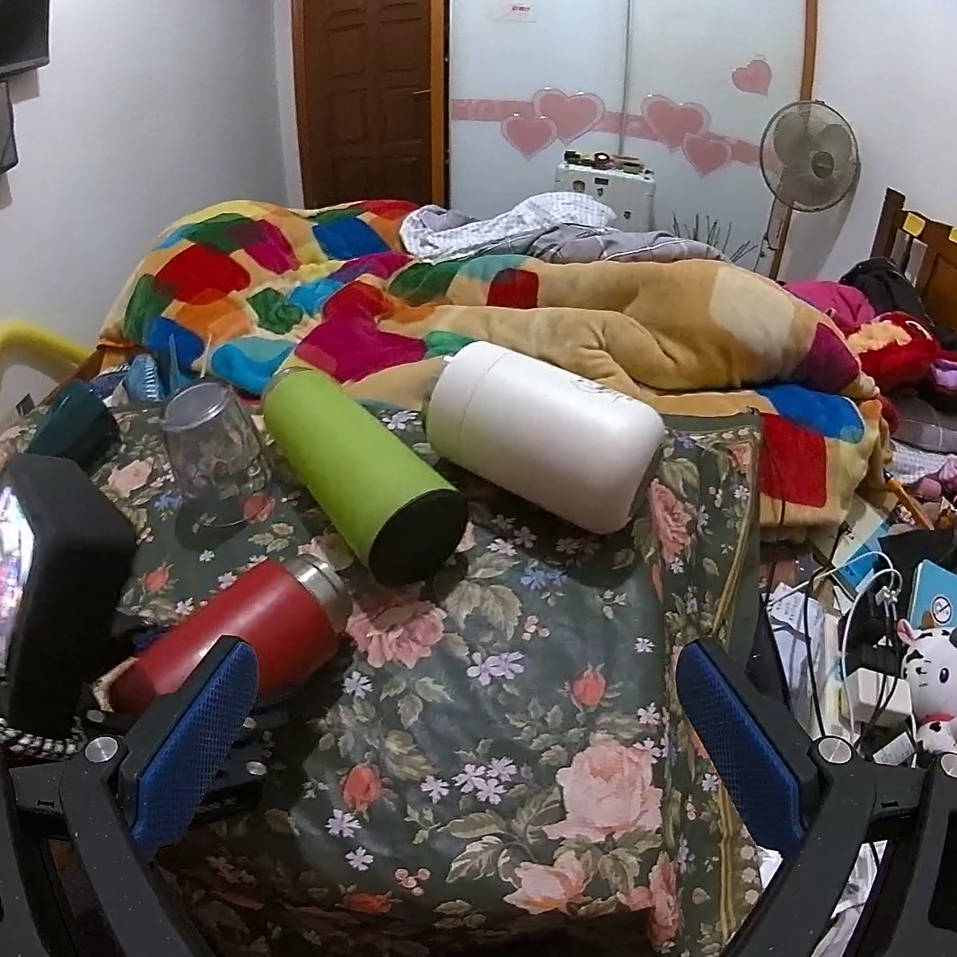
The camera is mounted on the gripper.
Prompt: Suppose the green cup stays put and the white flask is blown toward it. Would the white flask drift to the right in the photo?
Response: No

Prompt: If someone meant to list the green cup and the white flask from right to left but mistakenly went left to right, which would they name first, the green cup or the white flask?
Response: The green cup

